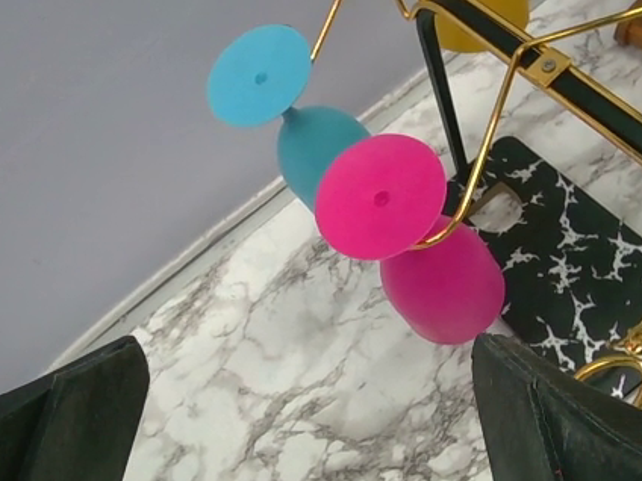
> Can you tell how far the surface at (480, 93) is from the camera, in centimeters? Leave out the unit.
66.8
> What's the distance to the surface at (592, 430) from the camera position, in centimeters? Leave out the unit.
8.3
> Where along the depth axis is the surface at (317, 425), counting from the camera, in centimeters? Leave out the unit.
57.0
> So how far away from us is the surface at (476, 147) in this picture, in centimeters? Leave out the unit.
63.9
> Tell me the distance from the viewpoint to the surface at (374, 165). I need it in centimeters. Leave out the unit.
32.9
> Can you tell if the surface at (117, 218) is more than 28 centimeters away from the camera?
Yes
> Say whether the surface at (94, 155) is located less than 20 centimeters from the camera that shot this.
No
